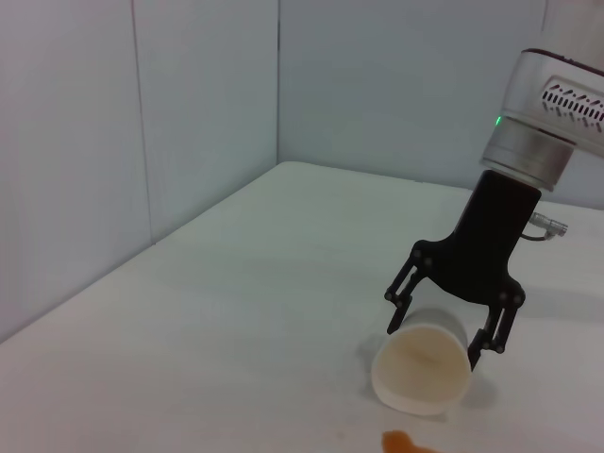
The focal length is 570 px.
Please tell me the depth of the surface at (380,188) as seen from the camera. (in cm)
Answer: approximately 89.1 centimeters
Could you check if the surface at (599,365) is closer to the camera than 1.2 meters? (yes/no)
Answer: yes
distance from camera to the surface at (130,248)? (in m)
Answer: approximately 0.631 meters
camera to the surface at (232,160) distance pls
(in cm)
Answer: approximately 82.1 centimeters
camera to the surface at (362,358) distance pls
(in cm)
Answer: approximately 49.2 centimeters
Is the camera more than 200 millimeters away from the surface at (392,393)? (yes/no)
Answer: yes
